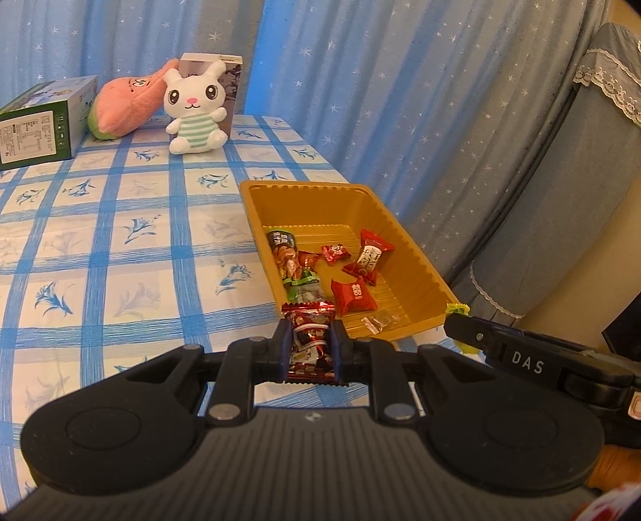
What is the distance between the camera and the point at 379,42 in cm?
69.7

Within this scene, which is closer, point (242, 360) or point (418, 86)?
point (242, 360)

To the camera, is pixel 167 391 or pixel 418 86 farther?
pixel 418 86

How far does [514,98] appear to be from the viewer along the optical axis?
85.8cm

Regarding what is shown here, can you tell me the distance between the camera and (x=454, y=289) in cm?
133.1

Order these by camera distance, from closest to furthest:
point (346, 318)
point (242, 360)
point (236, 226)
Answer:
point (242, 360) < point (346, 318) < point (236, 226)

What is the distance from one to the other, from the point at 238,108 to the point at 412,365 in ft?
2.871

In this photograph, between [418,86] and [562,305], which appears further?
[562,305]

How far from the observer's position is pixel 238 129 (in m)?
0.703

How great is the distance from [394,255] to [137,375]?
1.270 feet

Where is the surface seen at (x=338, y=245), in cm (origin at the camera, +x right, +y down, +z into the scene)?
(3.8, -1.2, 43.4)

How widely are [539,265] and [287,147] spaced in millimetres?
1052

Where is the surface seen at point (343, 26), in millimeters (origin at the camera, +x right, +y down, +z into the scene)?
(85, -630, 654)

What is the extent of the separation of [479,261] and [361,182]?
684 millimetres

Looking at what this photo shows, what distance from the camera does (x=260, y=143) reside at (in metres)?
0.661

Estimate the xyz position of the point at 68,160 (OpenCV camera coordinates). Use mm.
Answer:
(-495, -190, 435)

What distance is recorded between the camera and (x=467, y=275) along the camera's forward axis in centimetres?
126.1

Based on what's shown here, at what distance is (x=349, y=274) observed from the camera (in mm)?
420

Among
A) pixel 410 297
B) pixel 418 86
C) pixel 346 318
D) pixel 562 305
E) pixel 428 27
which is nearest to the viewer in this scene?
pixel 346 318

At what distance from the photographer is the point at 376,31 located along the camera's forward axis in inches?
26.72

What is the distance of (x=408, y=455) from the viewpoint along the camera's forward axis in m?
0.046

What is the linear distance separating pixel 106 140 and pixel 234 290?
0.503m

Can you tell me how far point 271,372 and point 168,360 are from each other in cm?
3.5
